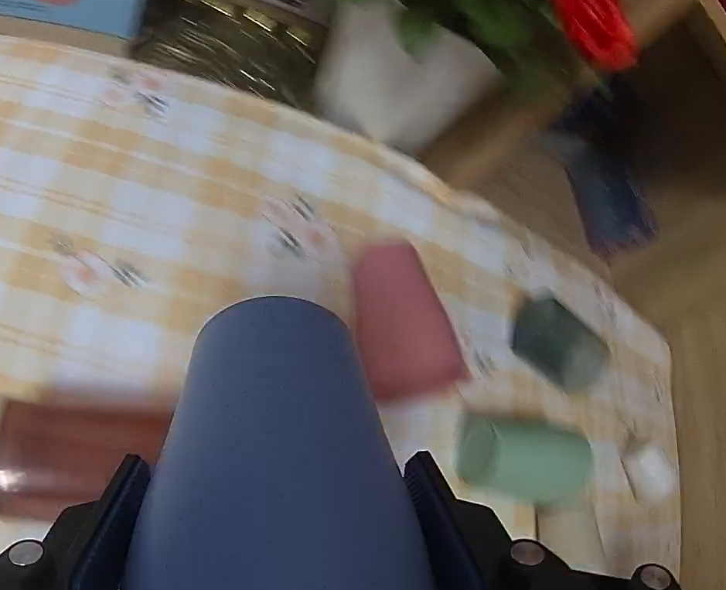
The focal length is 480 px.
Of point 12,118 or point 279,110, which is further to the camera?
point 279,110

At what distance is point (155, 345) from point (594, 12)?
1.166ft

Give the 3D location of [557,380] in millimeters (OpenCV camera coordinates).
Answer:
(207, 85, 468)

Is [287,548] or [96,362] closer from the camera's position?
[287,548]

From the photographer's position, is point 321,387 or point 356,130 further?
point 356,130

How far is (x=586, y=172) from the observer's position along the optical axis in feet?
2.495

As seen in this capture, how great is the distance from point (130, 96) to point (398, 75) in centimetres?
22.7

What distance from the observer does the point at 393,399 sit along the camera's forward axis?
348 mm

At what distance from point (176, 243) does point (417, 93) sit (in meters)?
0.242

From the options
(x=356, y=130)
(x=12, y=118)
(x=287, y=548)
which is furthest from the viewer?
(x=356, y=130)

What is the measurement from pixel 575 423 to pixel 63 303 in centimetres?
49.7

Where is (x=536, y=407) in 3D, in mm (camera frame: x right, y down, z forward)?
(177, 107, 447)

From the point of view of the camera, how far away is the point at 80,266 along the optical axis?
0.263 meters

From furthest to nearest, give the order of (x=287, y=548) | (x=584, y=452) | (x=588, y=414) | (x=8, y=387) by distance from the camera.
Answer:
1. (x=588, y=414)
2. (x=584, y=452)
3. (x=8, y=387)
4. (x=287, y=548)

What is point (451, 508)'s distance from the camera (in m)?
0.089

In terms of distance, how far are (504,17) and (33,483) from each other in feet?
1.232

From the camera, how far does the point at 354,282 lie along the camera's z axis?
0.358 meters

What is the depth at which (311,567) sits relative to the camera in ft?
0.225

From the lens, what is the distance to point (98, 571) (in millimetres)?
66

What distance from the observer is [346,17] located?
0.371 metres

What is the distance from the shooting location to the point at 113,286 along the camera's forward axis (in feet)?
0.888

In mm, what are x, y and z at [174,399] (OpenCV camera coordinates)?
(-112, 62, 264)

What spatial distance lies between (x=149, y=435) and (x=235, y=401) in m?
0.116
